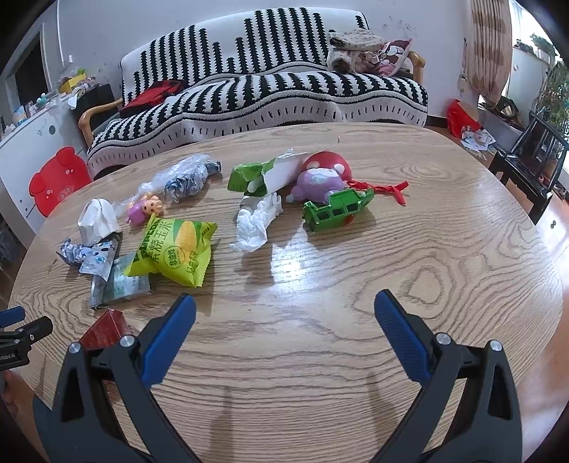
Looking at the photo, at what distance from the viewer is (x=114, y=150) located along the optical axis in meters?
0.689

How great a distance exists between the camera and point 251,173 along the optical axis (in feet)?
0.688

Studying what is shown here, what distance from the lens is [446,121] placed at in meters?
1.456

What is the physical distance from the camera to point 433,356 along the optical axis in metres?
0.057

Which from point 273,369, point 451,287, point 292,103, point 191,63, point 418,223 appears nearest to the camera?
point 273,369

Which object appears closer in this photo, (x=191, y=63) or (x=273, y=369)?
(x=273, y=369)

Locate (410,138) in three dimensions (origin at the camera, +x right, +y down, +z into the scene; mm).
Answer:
(260, -198, 367)

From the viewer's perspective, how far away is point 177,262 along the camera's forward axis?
16.9cm

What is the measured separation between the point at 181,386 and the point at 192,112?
844 mm

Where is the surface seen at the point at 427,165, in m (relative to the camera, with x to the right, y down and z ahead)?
(0.240, -0.116, 0.298)

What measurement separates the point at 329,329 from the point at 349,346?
0.021 metres

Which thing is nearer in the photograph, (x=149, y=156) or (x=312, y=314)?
(x=312, y=314)

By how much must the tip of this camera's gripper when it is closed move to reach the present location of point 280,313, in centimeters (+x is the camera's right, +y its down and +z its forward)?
(-0.5, 2.8, 4.1)

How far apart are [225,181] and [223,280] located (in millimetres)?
165

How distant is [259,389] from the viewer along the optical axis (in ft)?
0.424

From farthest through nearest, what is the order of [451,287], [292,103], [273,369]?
[292,103] > [451,287] > [273,369]

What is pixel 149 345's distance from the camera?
6.3 centimetres

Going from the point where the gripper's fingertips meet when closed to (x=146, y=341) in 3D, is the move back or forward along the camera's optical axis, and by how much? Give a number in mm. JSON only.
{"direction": "back", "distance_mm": 64}

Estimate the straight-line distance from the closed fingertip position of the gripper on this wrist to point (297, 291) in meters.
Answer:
0.055

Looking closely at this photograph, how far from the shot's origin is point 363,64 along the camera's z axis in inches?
29.22

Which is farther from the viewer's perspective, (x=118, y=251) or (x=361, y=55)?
(x=361, y=55)

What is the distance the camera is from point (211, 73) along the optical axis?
0.933 metres

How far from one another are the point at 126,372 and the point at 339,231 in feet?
0.693

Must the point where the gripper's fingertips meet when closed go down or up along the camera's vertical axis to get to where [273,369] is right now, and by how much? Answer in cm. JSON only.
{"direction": "down", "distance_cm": 6.4}

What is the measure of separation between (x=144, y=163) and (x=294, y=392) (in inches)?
20.07

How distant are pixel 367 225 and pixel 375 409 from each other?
178 millimetres

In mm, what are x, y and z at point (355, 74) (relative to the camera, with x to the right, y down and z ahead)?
(297, -677, 711)
